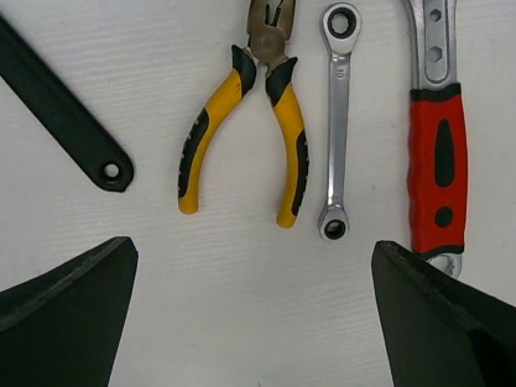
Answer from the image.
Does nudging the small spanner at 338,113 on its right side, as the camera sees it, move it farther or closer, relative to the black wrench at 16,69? Closer.
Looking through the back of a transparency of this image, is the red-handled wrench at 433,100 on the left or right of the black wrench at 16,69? Left.
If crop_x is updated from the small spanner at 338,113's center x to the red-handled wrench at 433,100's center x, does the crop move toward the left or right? Right.
